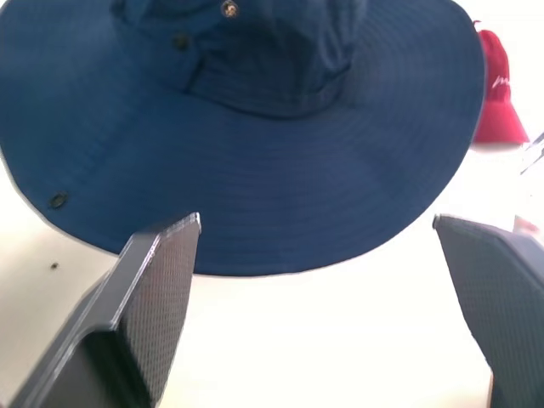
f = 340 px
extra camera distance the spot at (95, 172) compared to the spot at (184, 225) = 6.1 centimeters
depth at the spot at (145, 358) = 6.4 centimeters
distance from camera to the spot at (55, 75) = 16.5 centimeters
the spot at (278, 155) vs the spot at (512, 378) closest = the spot at (512, 378)
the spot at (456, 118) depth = 18.1 centimeters
